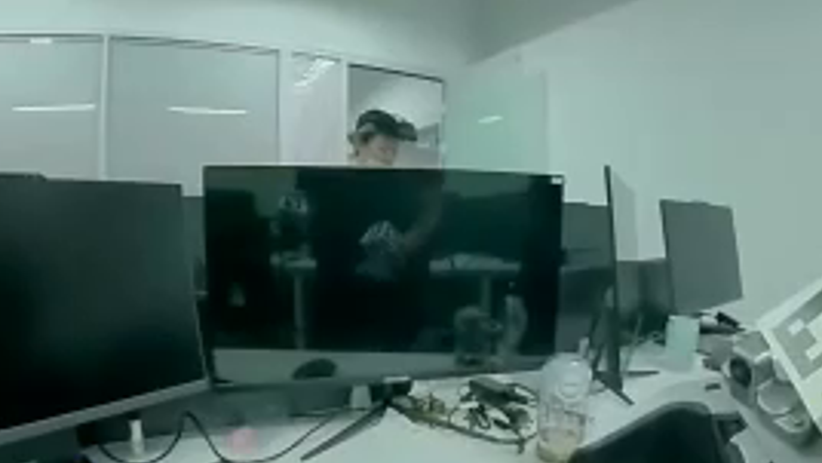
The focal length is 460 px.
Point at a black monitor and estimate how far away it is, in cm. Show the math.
Position in the image: (341, 274)
Edge pixels: (210, 275), (556, 275)
Size in pixels = 556 - 210 = 346 px
Real size ≈ 60.6 cm
Distance = focal length · real size / size in pixels = 460 · 60.6 / 346 = 80.6 cm
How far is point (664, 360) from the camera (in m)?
1.156
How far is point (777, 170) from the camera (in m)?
2.025
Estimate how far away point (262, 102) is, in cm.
310.3
